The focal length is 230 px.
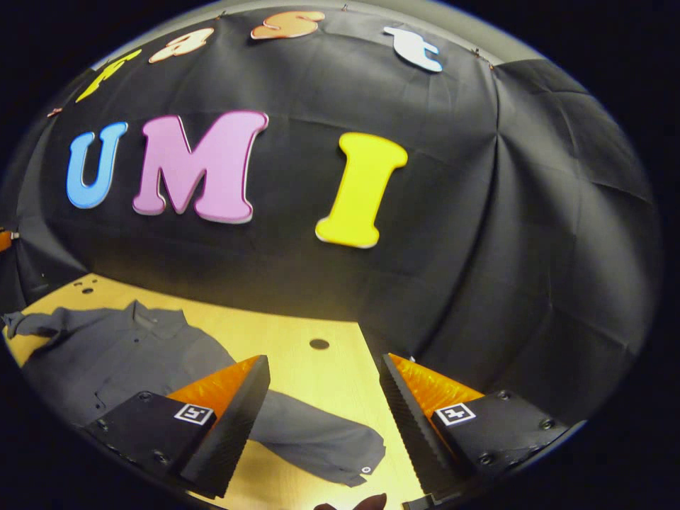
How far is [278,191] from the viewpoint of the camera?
1.633 ft

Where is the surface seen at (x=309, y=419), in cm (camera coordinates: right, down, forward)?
(-5.0, 33.9, 30.8)

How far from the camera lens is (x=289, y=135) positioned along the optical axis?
0.445 meters

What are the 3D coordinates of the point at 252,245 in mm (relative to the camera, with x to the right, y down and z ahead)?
(-223, -29, 549)

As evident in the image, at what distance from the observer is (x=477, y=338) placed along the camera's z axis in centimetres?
55.3

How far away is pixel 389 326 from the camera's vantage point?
742 millimetres

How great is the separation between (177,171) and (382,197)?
0.522m

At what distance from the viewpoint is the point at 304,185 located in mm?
502

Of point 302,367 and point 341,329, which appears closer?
point 302,367

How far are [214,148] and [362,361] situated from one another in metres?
0.701

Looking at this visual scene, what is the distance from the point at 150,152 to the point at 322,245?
0.561 metres

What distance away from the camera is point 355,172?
50.4cm

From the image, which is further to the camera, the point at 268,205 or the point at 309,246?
the point at 309,246

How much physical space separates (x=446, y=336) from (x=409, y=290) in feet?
0.751

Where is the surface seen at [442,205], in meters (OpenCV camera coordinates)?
(0.286, -0.155, 0.574)

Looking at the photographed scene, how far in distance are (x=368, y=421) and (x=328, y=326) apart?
0.382m

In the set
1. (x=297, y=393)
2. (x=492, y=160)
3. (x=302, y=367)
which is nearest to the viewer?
(x=297, y=393)

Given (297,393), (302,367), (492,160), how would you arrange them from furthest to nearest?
(492,160)
(302,367)
(297,393)

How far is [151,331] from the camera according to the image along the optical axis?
41.3 centimetres

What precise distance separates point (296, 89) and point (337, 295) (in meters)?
0.647

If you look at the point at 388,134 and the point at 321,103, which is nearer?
the point at 321,103

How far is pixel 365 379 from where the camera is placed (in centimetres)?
45.4

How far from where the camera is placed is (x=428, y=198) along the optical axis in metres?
0.561
